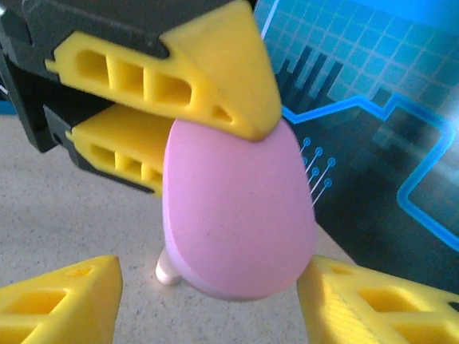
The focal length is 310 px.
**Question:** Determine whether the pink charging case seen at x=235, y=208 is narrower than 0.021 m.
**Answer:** nope

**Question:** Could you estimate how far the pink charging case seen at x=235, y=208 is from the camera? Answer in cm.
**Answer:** 7.5

